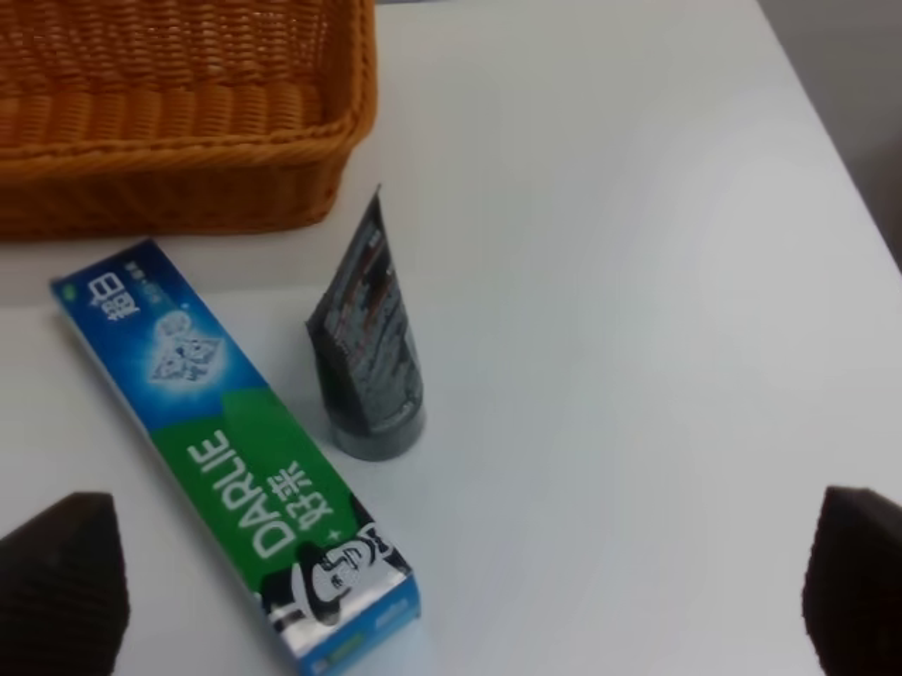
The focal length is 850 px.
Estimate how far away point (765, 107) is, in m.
0.57
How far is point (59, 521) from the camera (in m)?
0.10
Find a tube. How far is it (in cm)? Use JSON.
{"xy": [365, 354], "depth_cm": 35.0}
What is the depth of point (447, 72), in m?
0.59
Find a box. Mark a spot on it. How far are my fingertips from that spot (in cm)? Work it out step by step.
Where the fingertips would meet: pixel (481, 562), depth ~ 12.0 cm
Box: pixel (234, 445), depth ~ 37.6 cm
Forward = object depth - fingertip depth = 37.6 - 12.0 = 25.6 cm
Right of the fingertips ~ -9.9 cm
Down from the fingertips ~ 1.4 cm
Straight-line distance = sqrt(forward**2 + right**2 + down**2) = sqrt(25.6**2 + (-9.9)**2 + 1.4**2) = 27.5 cm
